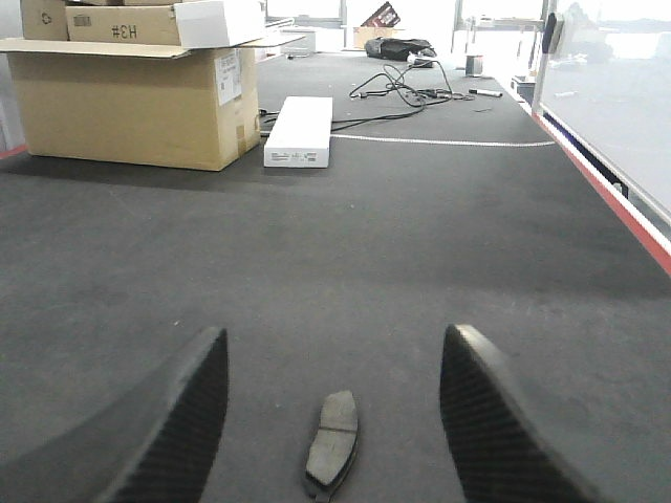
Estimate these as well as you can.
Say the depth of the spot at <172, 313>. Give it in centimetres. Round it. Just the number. 61
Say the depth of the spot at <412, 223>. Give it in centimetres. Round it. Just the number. 86
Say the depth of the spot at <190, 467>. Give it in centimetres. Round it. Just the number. 9
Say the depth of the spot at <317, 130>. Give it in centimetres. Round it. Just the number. 122
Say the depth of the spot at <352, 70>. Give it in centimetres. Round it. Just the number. 256
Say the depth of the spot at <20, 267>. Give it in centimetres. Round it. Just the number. 71
